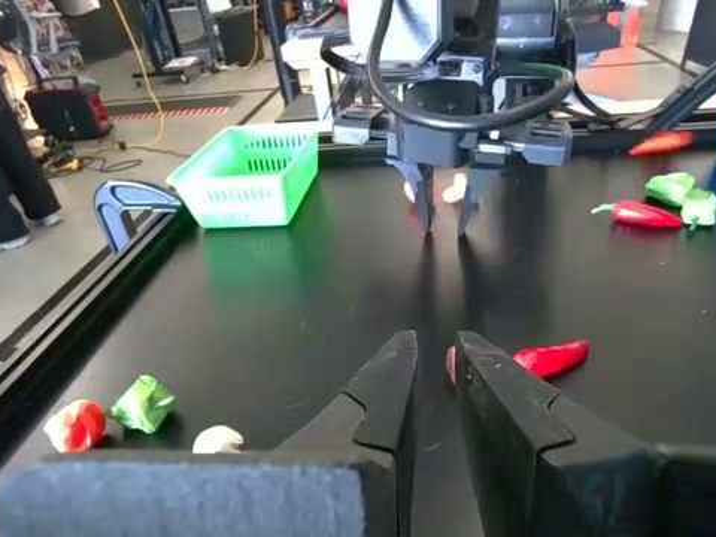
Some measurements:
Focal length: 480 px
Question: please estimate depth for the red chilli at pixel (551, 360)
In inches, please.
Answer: It's 10.5 inches away.

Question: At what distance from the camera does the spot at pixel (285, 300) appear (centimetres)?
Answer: 36.5 centimetres or so.

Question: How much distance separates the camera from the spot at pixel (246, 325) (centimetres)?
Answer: About 34.7 centimetres from the camera.

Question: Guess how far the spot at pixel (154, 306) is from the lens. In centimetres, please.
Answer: Roughly 38.2 centimetres from the viewpoint.

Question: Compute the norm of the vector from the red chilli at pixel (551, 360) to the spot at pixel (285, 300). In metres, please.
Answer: Approximately 0.193 metres.

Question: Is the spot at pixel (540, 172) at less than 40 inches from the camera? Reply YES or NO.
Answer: YES

